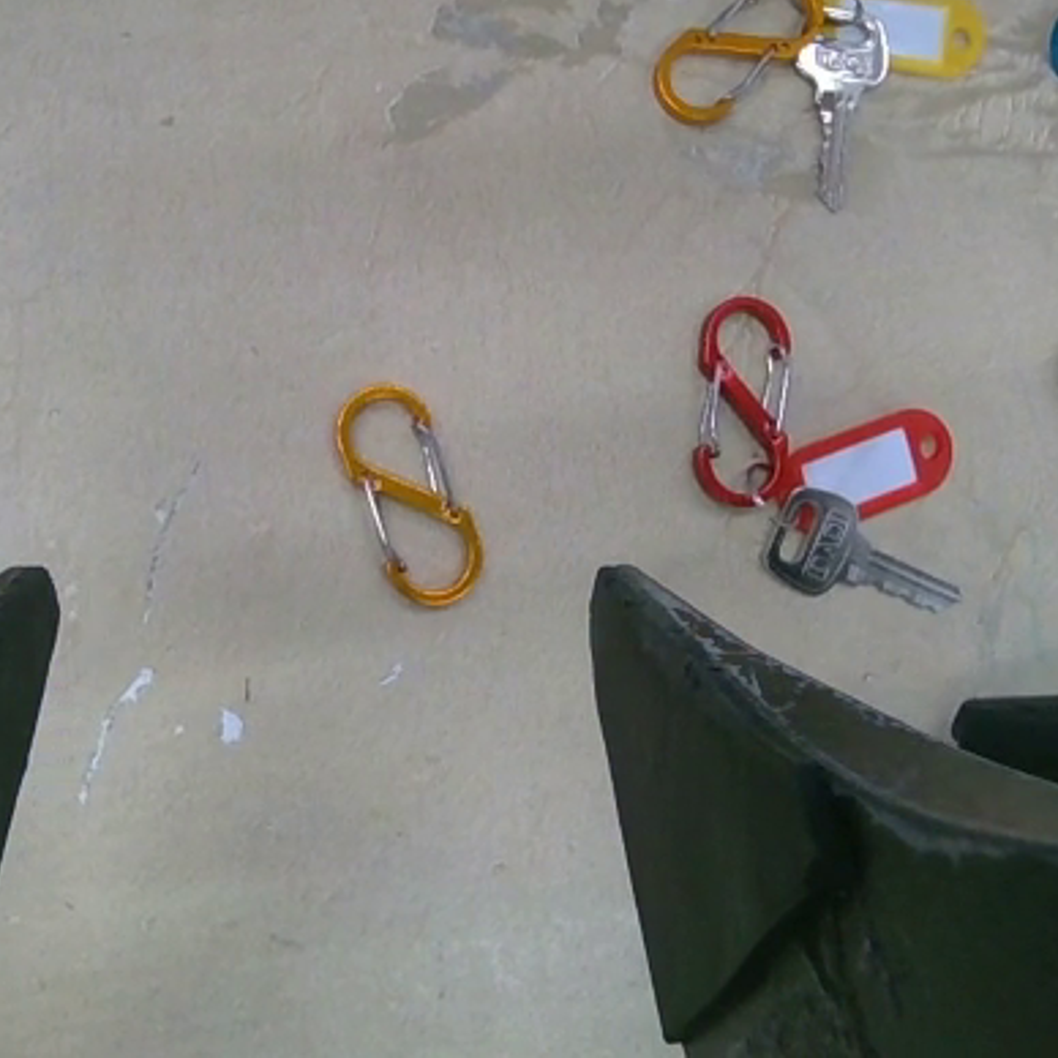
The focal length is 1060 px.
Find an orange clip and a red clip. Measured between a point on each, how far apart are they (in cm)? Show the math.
Orange clip: pixel (380, 484), depth: about 23.8 cm
Red clip: pixel (762, 410), depth: about 25.5 cm
Difference in the image plane: about 9.3 cm
Depth difference = 25.5 - 23.8 = 1.7 cm
Distance = sqrt(difference in the image plane^2 + depth difference^2) = sqrt(9.3^2 + 1.7^2) = 9.5 cm
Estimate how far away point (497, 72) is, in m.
0.26
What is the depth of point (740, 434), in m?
0.26
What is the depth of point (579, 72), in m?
0.26
